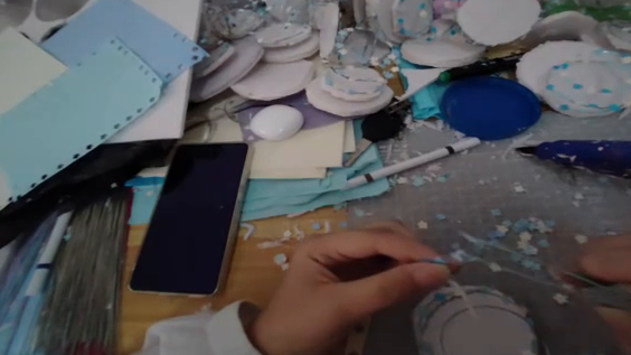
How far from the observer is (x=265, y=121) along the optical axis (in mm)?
327

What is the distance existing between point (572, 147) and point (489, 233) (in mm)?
99

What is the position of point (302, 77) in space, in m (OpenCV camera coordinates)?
(-0.013, -0.136, 0.346)

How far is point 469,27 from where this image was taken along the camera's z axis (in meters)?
0.28

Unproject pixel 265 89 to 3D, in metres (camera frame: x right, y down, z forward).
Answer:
(-0.048, -0.111, 0.327)

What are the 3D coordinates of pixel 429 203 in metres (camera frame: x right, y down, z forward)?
(0.090, 0.026, 0.282)

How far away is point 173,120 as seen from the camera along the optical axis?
1.014ft

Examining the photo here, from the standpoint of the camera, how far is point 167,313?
11.62 inches

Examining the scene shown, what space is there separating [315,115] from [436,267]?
0.22 meters

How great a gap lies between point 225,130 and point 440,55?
233 millimetres

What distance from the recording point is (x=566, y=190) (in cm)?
26.1

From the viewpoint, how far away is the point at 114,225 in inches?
13.47

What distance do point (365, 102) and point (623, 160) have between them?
18.9cm

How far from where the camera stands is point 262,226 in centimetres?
30.9

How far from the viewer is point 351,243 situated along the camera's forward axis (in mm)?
200

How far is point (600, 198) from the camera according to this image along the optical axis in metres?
0.25
